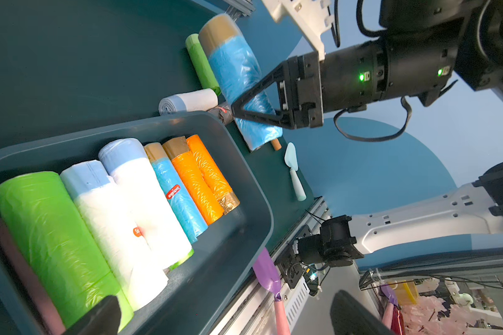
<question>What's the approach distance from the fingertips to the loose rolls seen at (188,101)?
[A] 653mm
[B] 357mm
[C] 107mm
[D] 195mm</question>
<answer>B</answer>
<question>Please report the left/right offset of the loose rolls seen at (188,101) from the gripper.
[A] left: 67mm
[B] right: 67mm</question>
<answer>A</answer>
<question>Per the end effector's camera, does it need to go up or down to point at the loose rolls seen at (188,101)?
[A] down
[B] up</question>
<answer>B</answer>
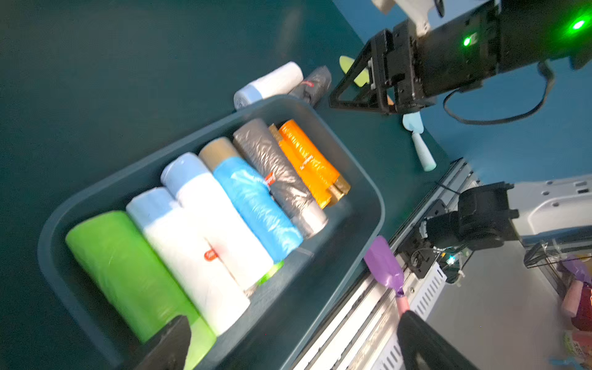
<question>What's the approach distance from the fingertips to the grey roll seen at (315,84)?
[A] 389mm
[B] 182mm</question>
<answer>A</answer>
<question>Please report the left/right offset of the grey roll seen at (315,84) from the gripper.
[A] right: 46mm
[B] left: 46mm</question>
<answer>A</answer>
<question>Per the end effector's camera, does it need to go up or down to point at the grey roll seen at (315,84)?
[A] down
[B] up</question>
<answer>B</answer>
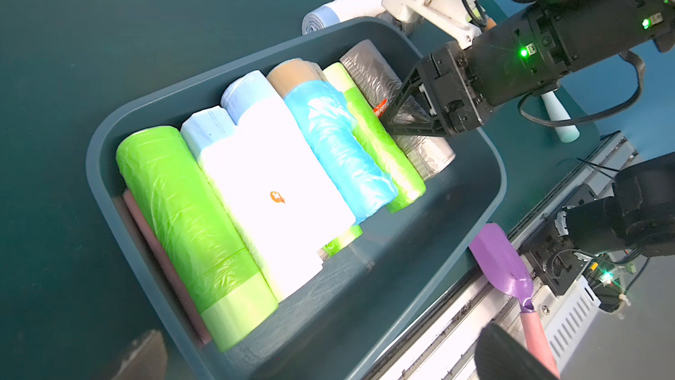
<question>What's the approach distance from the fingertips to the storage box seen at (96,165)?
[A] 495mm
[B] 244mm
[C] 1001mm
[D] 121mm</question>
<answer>D</answer>
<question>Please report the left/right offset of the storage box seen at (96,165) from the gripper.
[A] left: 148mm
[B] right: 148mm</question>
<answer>A</answer>
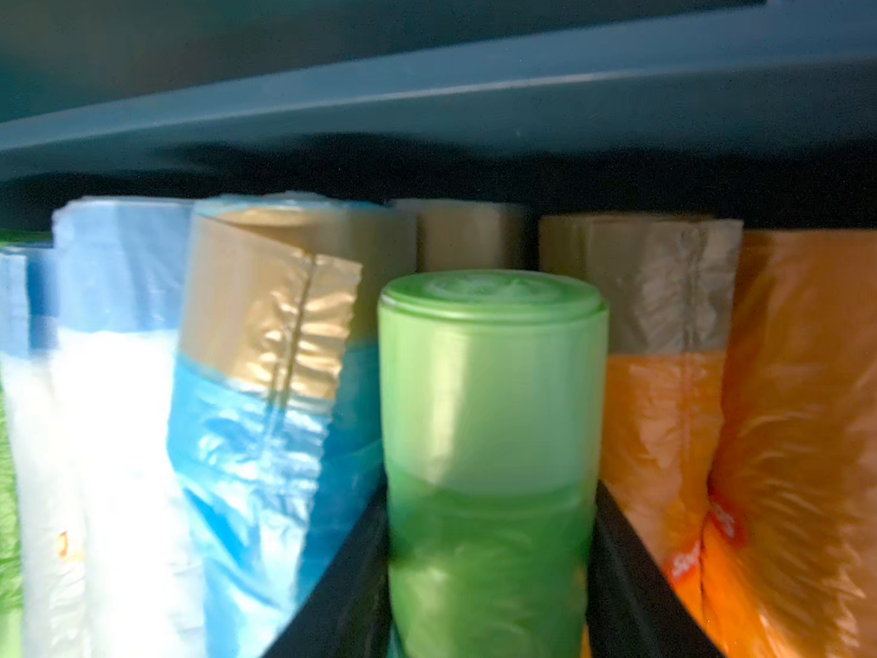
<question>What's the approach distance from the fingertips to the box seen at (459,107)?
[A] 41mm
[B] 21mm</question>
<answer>B</answer>
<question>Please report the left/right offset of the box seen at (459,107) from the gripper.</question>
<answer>left: 7mm</answer>
